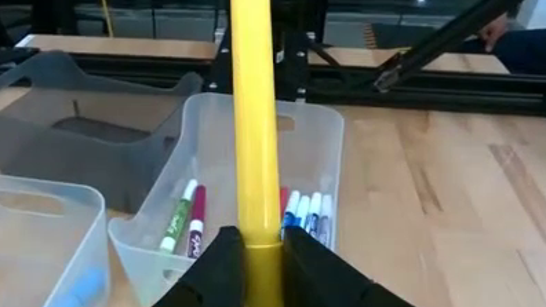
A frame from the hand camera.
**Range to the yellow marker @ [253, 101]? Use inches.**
4.1 in

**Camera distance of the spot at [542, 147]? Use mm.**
517 mm

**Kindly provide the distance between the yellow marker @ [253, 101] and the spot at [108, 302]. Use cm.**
26.7 cm

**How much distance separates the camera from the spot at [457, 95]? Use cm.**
56.8 cm

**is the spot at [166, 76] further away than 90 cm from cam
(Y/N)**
N

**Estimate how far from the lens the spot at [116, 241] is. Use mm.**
259 mm

